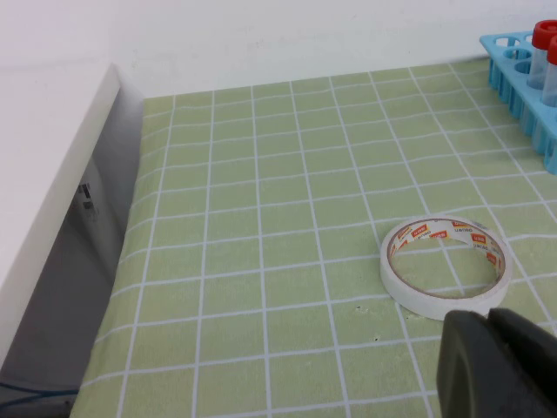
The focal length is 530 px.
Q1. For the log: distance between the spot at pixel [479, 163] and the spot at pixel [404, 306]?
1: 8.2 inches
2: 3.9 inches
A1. 1

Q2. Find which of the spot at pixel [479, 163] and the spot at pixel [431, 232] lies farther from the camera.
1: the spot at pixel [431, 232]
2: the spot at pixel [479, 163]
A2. 2

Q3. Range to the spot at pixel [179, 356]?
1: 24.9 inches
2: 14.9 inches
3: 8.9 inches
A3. 2

